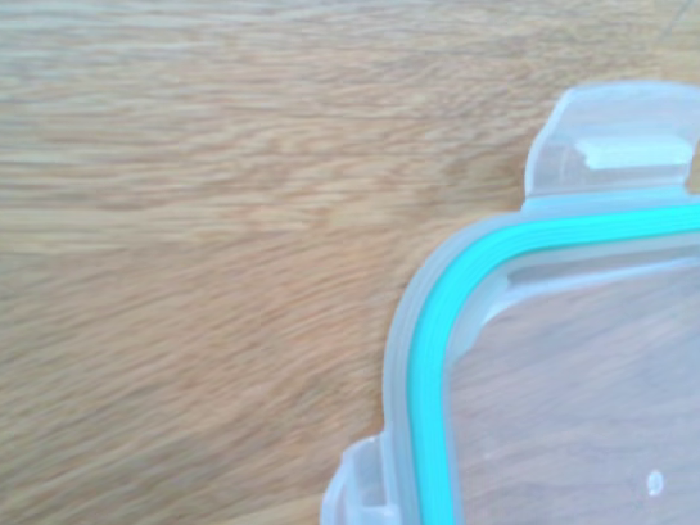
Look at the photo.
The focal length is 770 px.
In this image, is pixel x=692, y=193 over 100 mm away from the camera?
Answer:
Yes.
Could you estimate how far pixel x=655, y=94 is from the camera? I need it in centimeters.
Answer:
Around 19.3 cm.
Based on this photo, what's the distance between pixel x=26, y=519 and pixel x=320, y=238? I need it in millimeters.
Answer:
Around 69 mm.
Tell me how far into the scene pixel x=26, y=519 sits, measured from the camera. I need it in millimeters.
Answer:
Around 124 mm.
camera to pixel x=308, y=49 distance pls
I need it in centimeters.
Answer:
Around 15.0 cm.
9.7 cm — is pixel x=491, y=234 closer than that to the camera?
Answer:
No.
